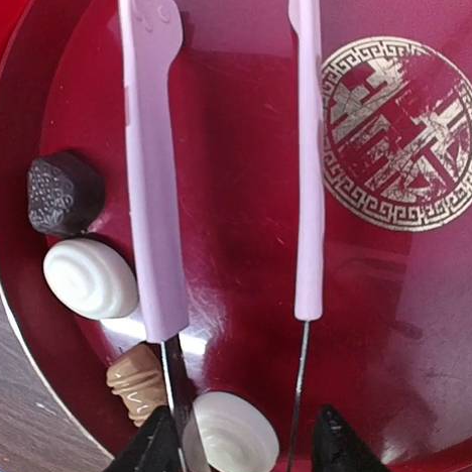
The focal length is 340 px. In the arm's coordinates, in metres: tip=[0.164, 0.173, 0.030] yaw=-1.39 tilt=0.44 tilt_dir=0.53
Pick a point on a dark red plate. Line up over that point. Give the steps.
Dark red plate: at (434, 346)
Where the gripper would land: (254, 392)
Gap right in the image ≈ 0.065 m
Gap up in the image ≈ 0.016 m
Image right, in the arm's axes = (cos(yaw), sin(yaw)) = (cos(-1.39), sin(-1.39)) = (0.180, -0.984)
Image up, in the arm's axes = (-sin(yaw), cos(yaw)) = (0.984, 0.180)
Move = gap right × image right + gap up × image up = 0.065 × (0.180, -0.984) + 0.016 × (0.984, 0.180) = (0.027, -0.061) m
New position = tip + move = (0.164, 0.173) + (0.027, -0.061) = (0.191, 0.112) m
Distance to move = √(0.027² + (-0.061)²) = 0.067 m
Already lined up (within 0.02 m)? 0.067 ≥ 0.02, so no
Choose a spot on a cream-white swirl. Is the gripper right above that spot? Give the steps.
Cream-white swirl: at (89, 276)
Where the gripper would land: (254, 392)
Gap right in the image ≈ -0.052 m
Gap up in the image ≈ 0.043 m
Image right, in the arm's axes = (cos(yaw), sin(yaw)) = (cos(-1.39), sin(-1.39)) = (0.180, -0.984)
Image up, in the arm's axes = (-sin(yaw), cos(yaw)) = (0.984, 0.180)
Move = gap right × image right + gap up × image up = -0.052 × (0.180, -0.984) + 0.043 × (0.984, 0.180) = (0.033, 0.059) m
New position = tip + move = (0.164, 0.173) + (0.033, 0.059) = (0.197, 0.232) m
Distance to move = √(0.033² + 0.059²) = 0.068 m
Lined up (within 0.02 m)? 0.068 ≥ 0.02, so no
